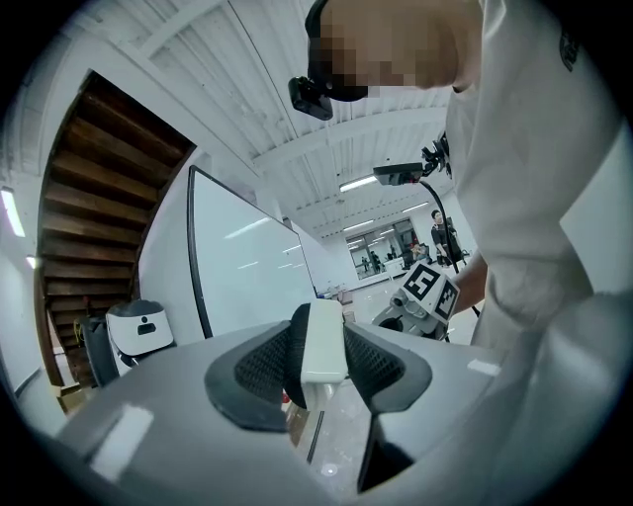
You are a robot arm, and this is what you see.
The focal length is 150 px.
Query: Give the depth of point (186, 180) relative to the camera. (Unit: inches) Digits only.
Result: 45.9
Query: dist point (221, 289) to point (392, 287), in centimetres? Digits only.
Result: 471.4
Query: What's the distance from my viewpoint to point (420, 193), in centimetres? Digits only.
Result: 388.7
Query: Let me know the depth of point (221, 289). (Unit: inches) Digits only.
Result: 15.7
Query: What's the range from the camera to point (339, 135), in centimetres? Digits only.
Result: 145.4
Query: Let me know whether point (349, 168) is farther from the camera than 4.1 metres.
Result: no
